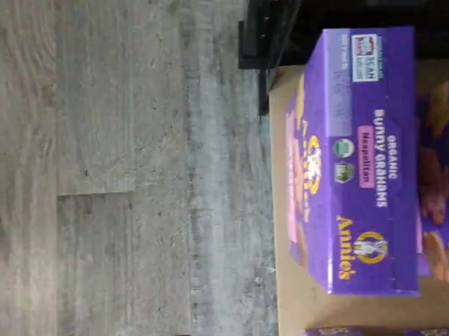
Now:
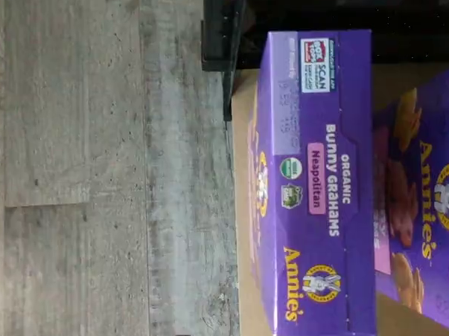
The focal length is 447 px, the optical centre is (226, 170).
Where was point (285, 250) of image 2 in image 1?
[339, 218]
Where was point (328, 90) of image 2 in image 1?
[376, 79]
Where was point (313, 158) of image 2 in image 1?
[364, 139]
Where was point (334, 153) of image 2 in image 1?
[382, 134]
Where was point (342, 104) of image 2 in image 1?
[389, 91]
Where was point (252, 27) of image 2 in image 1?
[293, 27]
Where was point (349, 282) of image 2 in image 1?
[394, 246]
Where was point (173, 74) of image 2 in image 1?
[211, 73]
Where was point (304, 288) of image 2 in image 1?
[356, 251]
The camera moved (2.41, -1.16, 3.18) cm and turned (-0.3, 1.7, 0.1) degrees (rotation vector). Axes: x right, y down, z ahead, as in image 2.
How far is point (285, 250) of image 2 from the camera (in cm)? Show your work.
Match in image 1: (339, 218)
Lens distortion: small
With the camera's turn undone = (339, 218) rotated by (0.3, -1.7, -0.1) degrees = (325, 215)
Parallax in x = 325 - 285 = 40 px
Pixels from centre = 325 - 226 = 99 px
Depth = (focal length * move right - pixels from centre * move ahead) / parallax = (447 * 2.41 - 99 * 3.18) / 40 = (1077.27 - 314.82) / 40 = 762.45 / 40 = 19.1 cm
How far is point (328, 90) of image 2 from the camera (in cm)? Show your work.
Match in image 1: (376, 79)
Lens distortion: small
With the camera's turn undone = (376, 79) rotated by (0.3, -1.7, -0.1) degrees = (361, 77)
Parallax in x = 361 - 328 = 33 px
Pixels from centre = 361 - 226 = 135 px
Depth = (focal length * move right - pixels from centre * move ahead) / parallax = (447 * 2.41 - 135 * 3.18) / 33 = (1077.27 - 429.3) / 33 = 647.97 / 33 = 19.6 cm
